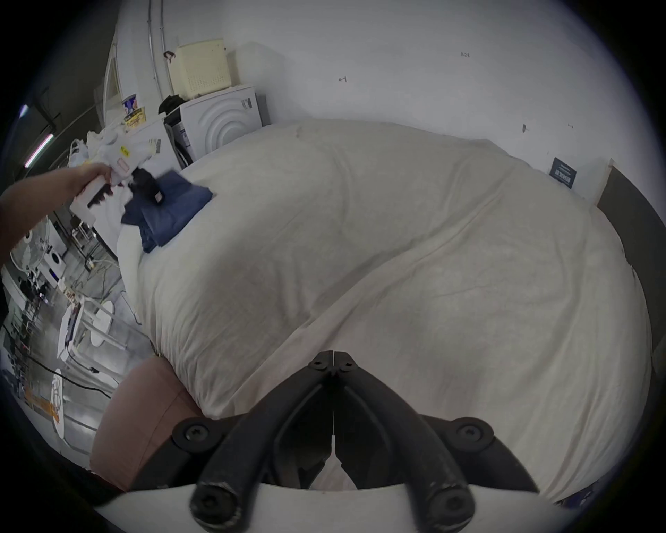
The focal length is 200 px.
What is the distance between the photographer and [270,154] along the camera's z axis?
53.1 centimetres

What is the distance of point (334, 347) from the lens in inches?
7.02

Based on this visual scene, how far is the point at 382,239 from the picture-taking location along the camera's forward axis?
25.8 centimetres

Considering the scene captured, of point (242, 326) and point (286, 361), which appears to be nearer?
point (286, 361)

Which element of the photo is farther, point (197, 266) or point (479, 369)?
point (197, 266)

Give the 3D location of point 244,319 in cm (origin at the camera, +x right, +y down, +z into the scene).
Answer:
(-10.1, 6.0, 20.6)

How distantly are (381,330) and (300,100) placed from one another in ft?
4.631

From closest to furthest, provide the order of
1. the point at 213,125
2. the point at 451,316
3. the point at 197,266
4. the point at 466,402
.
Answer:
the point at 466,402 → the point at 451,316 → the point at 197,266 → the point at 213,125

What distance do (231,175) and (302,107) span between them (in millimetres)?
955

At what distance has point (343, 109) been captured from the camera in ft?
3.003

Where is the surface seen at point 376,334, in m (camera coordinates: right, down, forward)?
(0.043, 0.066, 0.183)

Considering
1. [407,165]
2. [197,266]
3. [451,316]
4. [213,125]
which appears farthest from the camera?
[213,125]

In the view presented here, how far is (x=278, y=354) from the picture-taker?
0.582 feet

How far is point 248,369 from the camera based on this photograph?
0.561ft

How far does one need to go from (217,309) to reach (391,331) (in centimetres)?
20.4

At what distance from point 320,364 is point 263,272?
177 mm

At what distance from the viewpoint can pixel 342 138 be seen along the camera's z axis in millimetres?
569

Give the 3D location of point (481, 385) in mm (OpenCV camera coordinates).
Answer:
(146, 116, 133)

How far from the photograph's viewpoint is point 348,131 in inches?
25.49

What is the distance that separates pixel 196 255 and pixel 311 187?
0.245m

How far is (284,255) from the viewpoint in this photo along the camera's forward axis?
0.258m

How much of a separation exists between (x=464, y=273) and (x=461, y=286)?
0.023 m

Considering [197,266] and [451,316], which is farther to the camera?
[197,266]
